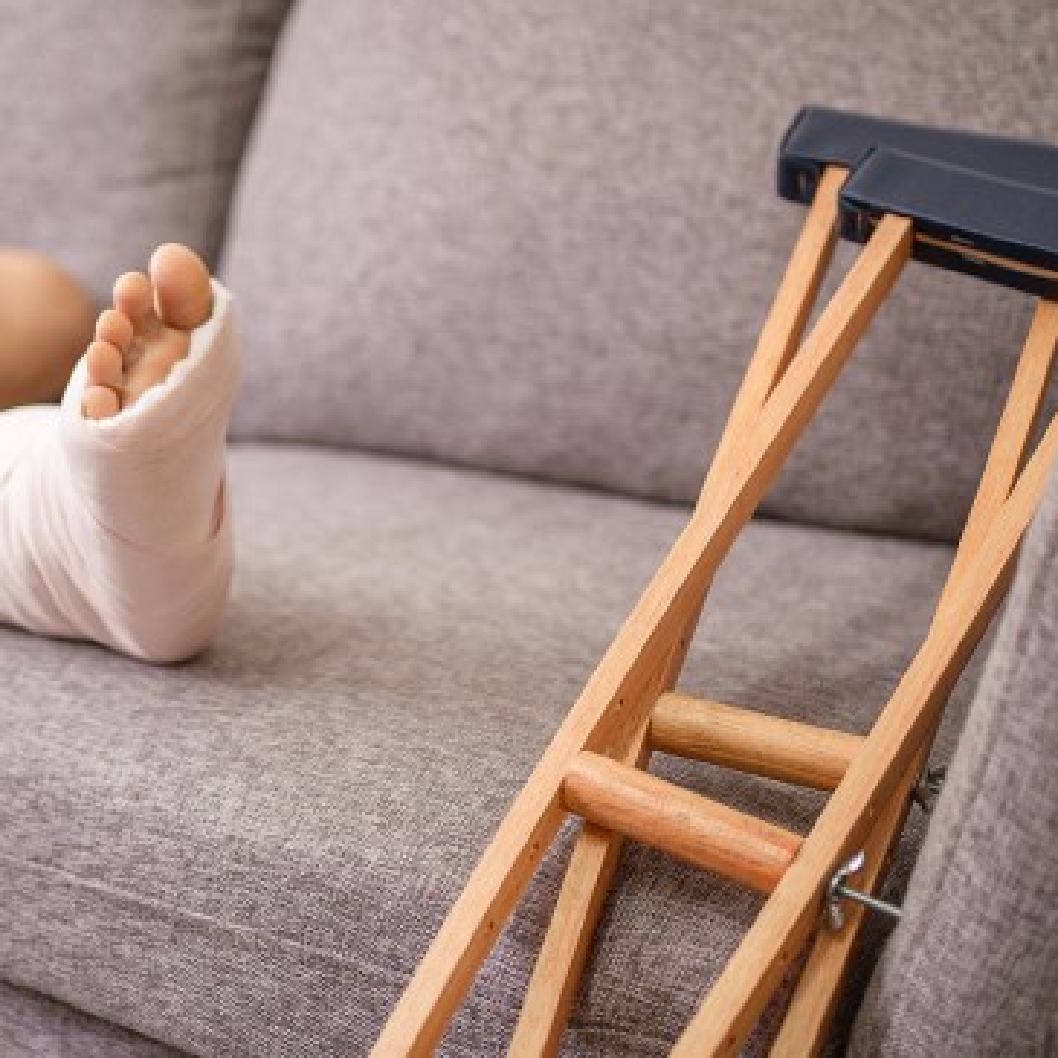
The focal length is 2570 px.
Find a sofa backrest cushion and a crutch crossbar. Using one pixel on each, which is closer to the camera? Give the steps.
Sofa backrest cushion: pixel (18, 71), depth ~ 204.5 cm
Crutch crossbar: pixel (679, 821), depth ~ 120.4 cm
Depths: 120.4 < 204.5
Closer to the camera: crutch crossbar
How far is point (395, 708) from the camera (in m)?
1.37
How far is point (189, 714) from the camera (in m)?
1.38
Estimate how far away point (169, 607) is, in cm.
138.6
